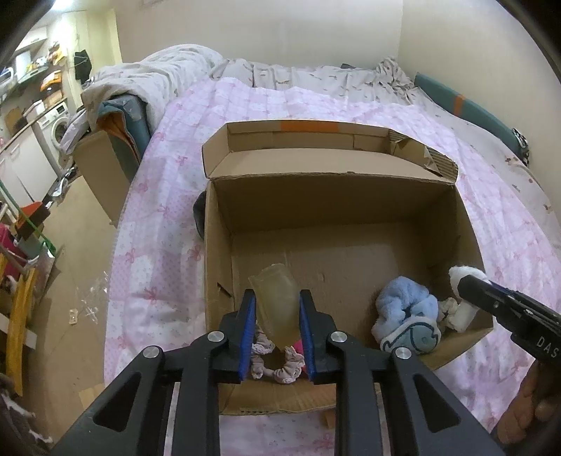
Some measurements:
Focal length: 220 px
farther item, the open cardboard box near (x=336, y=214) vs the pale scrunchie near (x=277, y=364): The open cardboard box.
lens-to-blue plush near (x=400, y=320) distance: 7.4 in.
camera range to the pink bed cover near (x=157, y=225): 11.0 in.
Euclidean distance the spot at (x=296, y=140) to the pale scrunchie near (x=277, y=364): 12.4 in.
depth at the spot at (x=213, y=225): 6.5 in.
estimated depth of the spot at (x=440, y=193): 8.2 in.
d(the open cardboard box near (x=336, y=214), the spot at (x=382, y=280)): 4.1 in.
